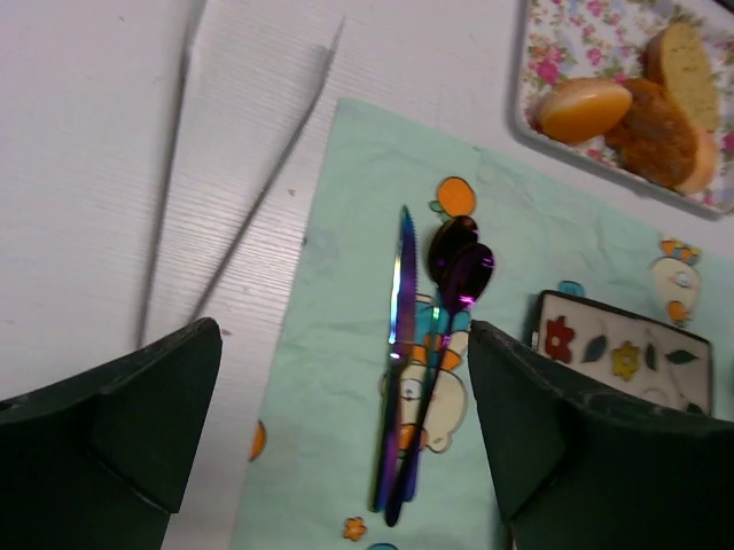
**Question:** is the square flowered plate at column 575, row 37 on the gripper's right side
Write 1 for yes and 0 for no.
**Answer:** 1

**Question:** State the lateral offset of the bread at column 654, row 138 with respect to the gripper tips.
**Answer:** Laterally, the bread at column 654, row 138 lies away from the gripper tips by 0.265 meters to the right.

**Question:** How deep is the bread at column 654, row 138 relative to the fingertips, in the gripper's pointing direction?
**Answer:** The gripper's remaining advance to be level with the bread at column 654, row 138 is 0.267 meters.

